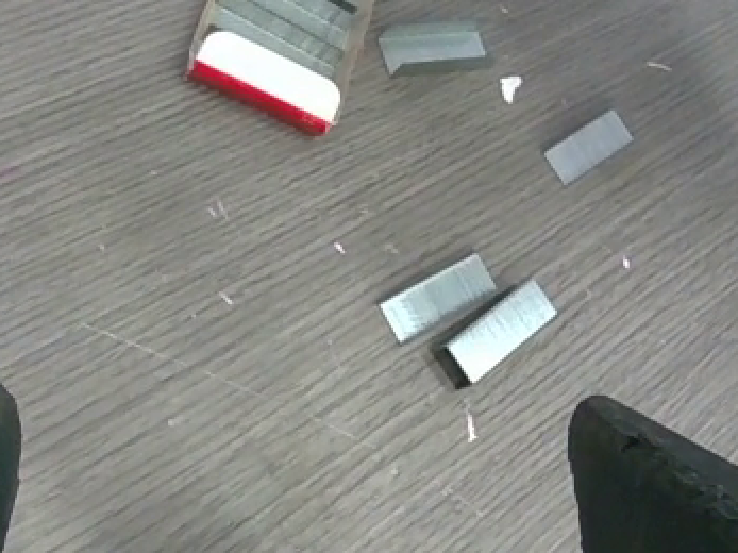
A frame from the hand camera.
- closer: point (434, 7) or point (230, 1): Point (230, 1)
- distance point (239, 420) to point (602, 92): 6.5 inches
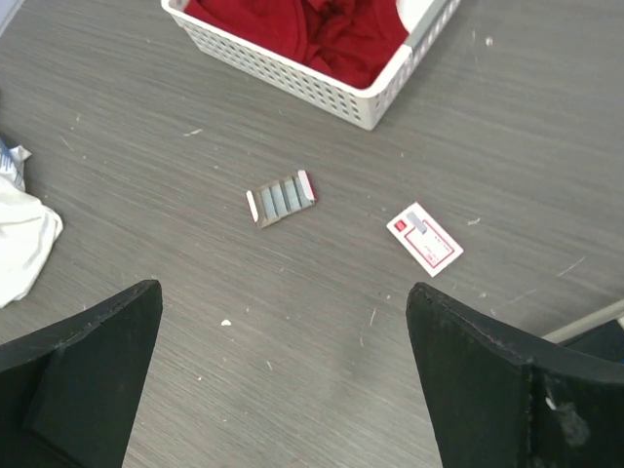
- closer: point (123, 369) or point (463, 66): Point (123, 369)
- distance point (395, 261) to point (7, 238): 18.4 inches
